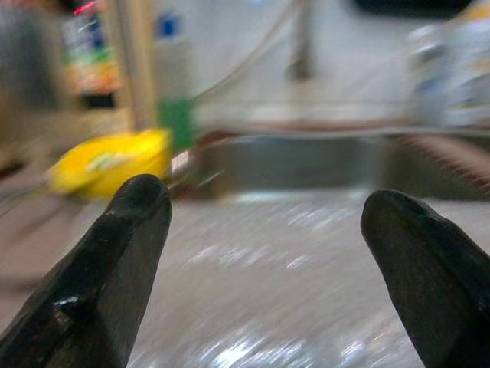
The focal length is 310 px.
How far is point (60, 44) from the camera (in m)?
0.437
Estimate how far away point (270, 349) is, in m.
0.175
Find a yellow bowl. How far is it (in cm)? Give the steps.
Pixel: (96, 168)
Endpoints: (48, 175), (170, 157)
Span in the image = sqrt((170 - 48)**2 + (175 - 157)**2) = 123 px
True span ~ 13.1 cm
Depth = focal length * true span / span in the image = 310 * 13.1 / 123 = 33.0 cm
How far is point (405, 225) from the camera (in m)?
0.081
